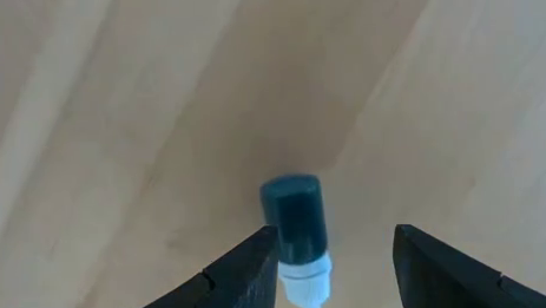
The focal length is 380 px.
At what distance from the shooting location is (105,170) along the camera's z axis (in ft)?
0.412

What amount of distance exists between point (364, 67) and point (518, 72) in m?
0.050

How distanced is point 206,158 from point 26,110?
0.057 meters

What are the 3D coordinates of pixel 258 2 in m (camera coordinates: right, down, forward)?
(-0.004, -0.045, 0.116)

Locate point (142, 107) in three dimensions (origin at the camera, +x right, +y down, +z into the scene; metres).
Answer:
(-0.041, -0.014, 0.122)

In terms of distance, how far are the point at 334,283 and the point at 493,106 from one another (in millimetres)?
80

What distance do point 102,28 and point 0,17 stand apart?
2.9cm

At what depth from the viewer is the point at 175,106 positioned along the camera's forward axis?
0.122m

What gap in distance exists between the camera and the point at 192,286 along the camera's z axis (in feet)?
0.229

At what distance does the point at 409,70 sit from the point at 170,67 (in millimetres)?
74

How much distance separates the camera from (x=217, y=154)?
0.408 feet

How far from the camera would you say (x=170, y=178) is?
0.414 feet

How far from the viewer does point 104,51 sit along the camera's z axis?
0.390 feet

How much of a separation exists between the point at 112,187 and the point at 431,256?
9.9 cm

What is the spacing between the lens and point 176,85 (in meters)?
0.121

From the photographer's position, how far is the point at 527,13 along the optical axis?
116 millimetres

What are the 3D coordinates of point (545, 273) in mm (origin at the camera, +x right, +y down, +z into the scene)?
(100, 44, 132)

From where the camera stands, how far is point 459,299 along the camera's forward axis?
0.217ft
